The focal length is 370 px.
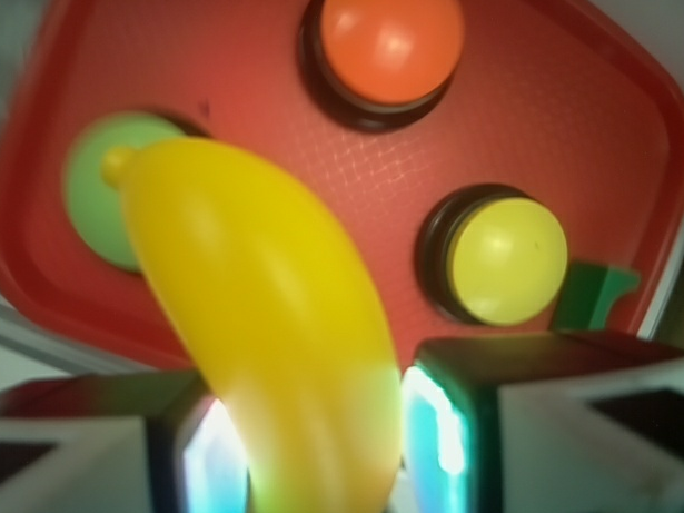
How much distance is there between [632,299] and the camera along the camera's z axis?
9.69 inches

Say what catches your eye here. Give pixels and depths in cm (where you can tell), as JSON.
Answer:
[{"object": "glossy yellow toy banana", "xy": [263, 324]}, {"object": "yellow button", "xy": [507, 259], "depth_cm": 19.3}]

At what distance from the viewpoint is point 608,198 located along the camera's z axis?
0.799ft

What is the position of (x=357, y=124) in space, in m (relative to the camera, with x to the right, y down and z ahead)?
(0.009, -0.074, 0.205)

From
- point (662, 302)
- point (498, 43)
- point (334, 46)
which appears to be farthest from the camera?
point (662, 302)

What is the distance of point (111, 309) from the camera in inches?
7.67

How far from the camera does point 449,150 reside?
218mm

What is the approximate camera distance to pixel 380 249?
21.8 cm

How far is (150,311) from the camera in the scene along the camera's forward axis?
200mm

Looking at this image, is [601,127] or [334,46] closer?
[334,46]

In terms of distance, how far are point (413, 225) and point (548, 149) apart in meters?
0.100

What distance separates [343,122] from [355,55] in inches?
1.57

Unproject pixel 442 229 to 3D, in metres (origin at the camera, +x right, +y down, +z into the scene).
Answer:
(0.054, -0.015, 0.202)

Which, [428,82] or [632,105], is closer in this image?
[428,82]

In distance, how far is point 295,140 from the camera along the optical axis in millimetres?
200

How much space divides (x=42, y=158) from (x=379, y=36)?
0.184m

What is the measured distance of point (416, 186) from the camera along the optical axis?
21.7 cm

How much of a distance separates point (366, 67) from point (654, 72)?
209 millimetres
